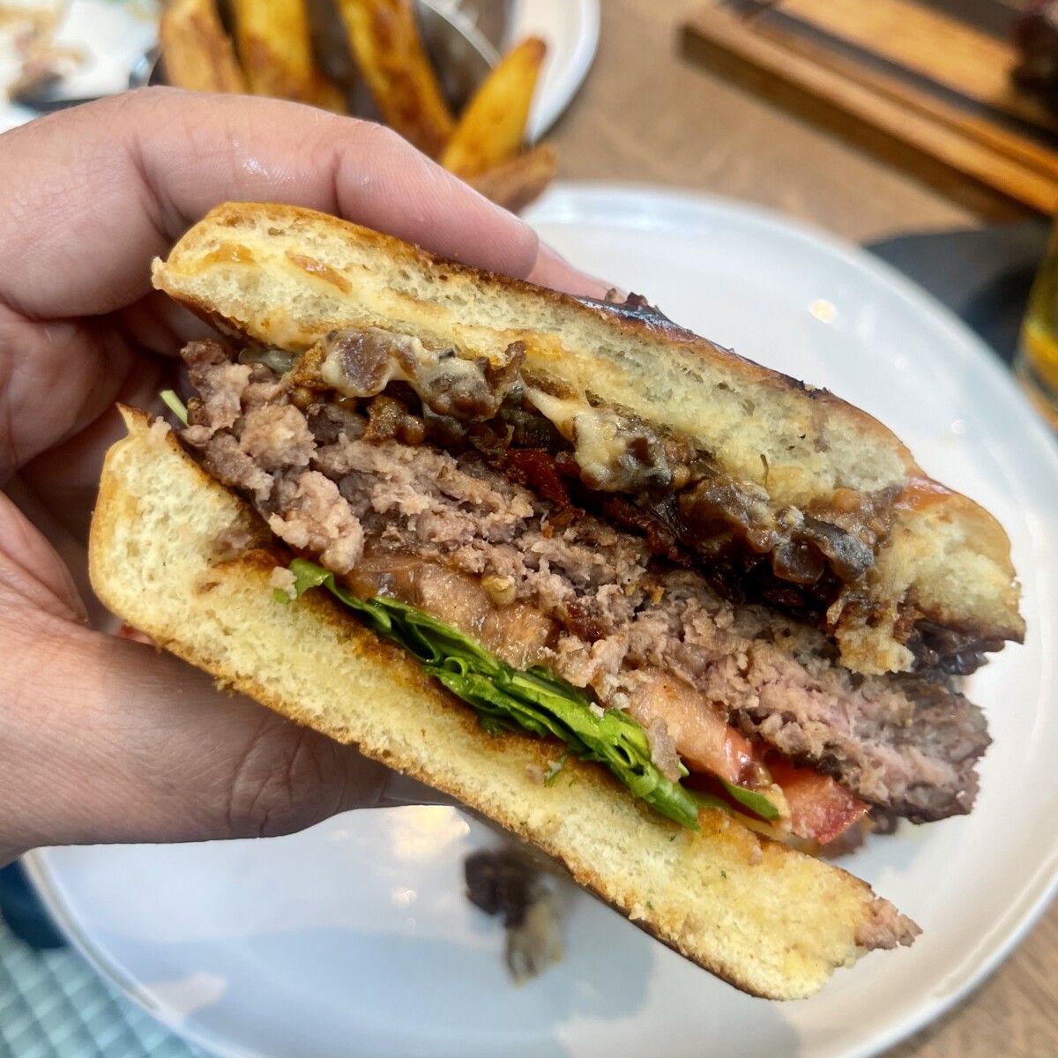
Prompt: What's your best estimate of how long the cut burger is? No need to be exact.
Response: My estimate is 5 in.

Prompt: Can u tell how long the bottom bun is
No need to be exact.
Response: Approximately 4 in.

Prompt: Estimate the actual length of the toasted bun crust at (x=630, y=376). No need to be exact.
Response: 4 in or so.

